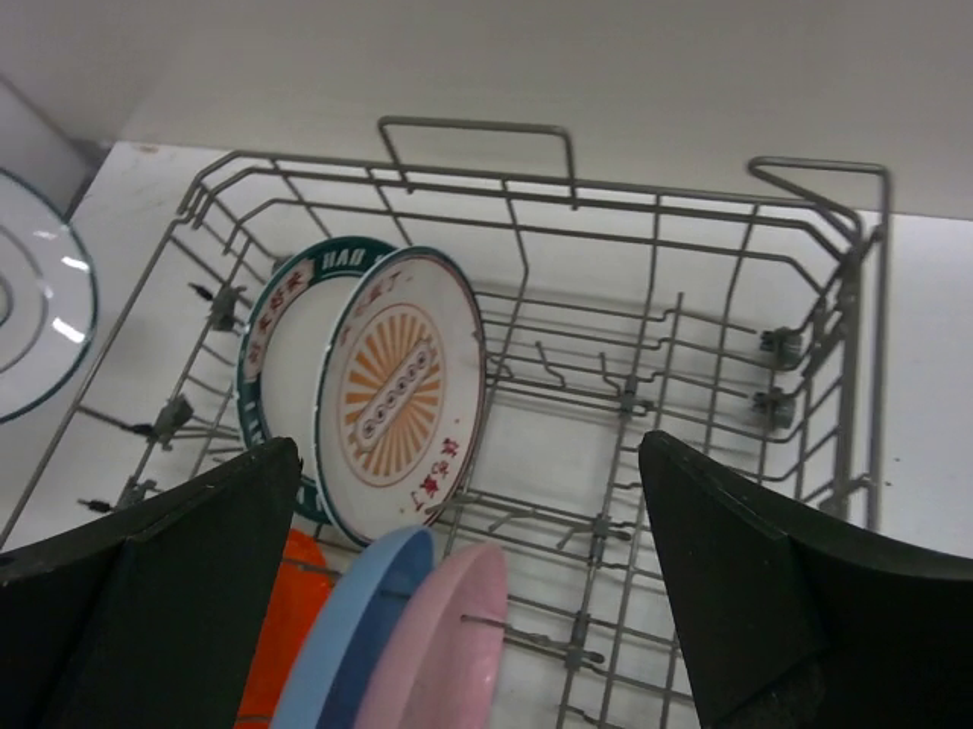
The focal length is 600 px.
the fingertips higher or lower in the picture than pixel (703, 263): lower
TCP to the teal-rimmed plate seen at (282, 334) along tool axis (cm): 17.4
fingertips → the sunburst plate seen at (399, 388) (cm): 25.9
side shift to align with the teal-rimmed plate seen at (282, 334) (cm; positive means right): -12.2
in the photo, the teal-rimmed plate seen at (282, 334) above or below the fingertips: above
